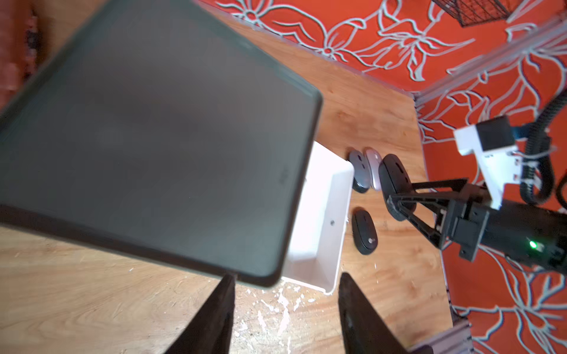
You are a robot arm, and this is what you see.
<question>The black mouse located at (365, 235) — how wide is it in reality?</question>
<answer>The black mouse located at (365, 235): about 5.7 cm.</answer>
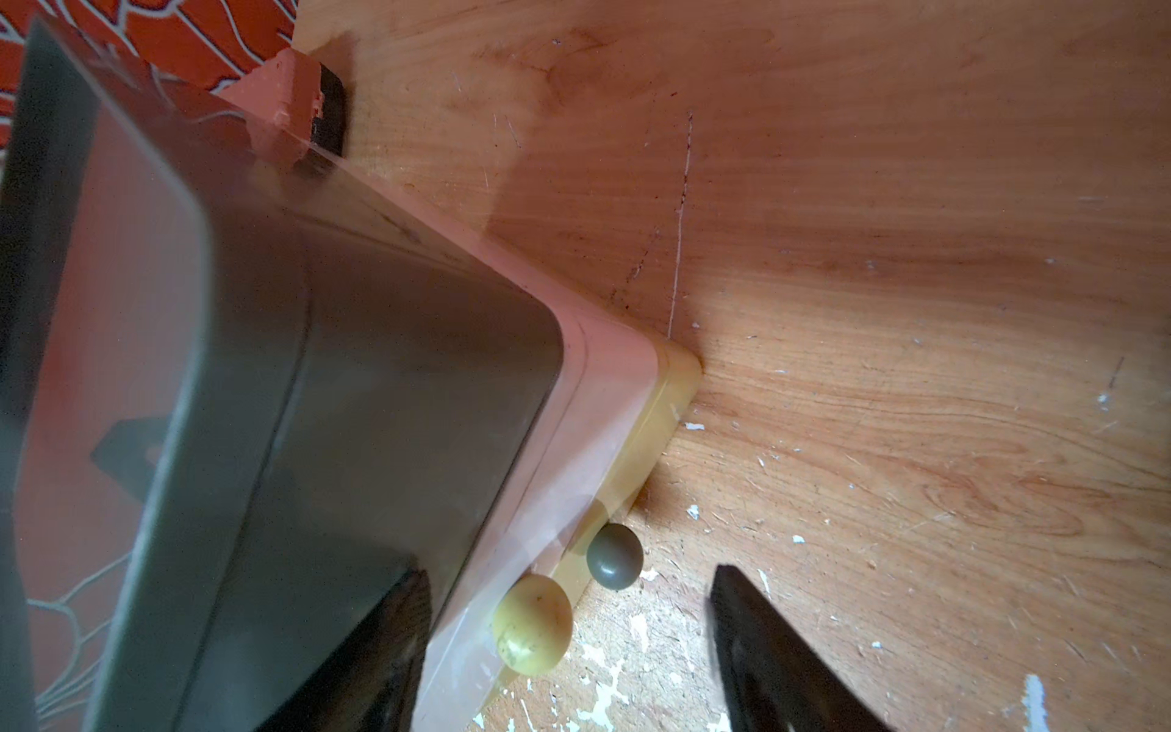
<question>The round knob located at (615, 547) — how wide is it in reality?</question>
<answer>The round knob located at (615, 547): about 2.7 cm.</answer>
